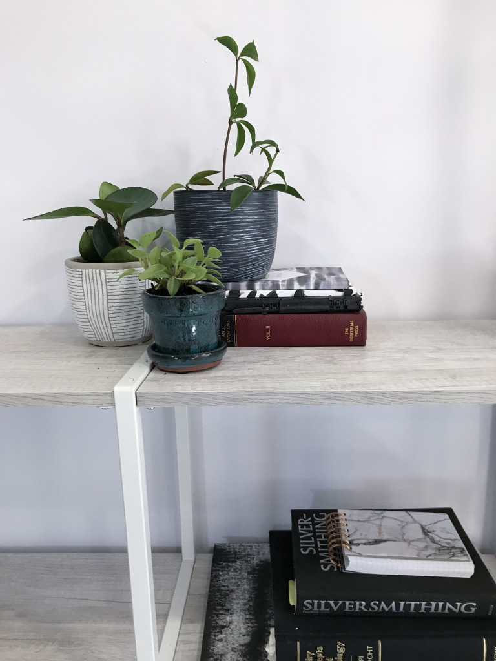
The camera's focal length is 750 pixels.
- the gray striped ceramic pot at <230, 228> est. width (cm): 12.7
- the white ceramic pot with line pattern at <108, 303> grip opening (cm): 9.3
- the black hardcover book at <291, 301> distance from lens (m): 0.812
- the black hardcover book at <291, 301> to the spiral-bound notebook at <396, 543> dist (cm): 31.1
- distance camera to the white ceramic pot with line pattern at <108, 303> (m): 0.807
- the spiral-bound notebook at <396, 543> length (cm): 16.6
